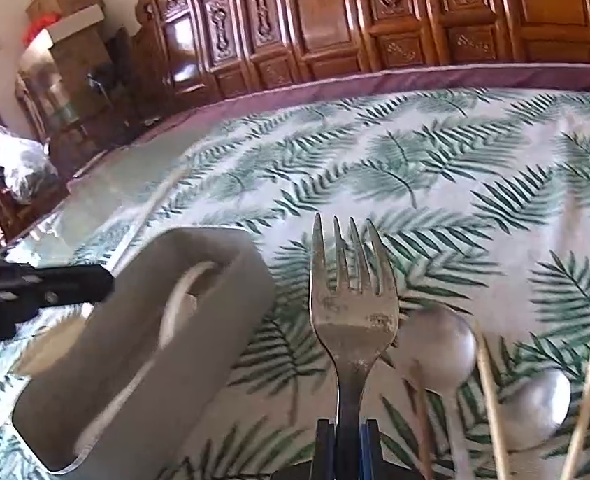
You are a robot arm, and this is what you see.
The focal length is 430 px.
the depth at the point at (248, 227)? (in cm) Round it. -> 43 cm
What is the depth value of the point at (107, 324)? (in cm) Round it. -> 32 cm
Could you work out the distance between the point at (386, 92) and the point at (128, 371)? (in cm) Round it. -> 93 cm
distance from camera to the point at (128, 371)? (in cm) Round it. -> 32 cm
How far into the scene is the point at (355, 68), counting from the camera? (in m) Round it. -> 1.31 m
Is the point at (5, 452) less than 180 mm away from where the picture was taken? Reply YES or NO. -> NO
